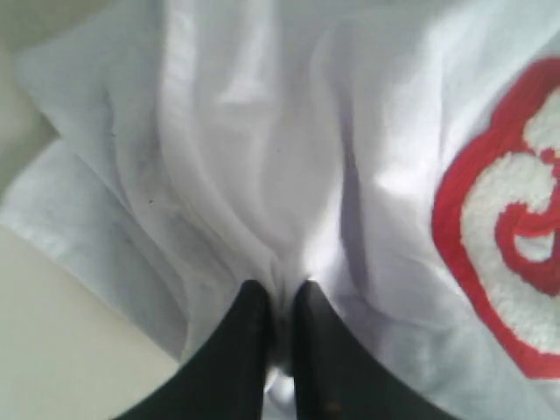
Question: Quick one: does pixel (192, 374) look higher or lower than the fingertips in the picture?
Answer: Lower.

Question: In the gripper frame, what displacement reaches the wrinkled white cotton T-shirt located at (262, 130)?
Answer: 0.5 cm left, then 4.2 cm up, then 3.8 cm forward.

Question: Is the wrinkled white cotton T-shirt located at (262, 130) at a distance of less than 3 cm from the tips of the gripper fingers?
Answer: No.

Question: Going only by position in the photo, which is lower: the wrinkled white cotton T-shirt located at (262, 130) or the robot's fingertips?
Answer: The robot's fingertips.

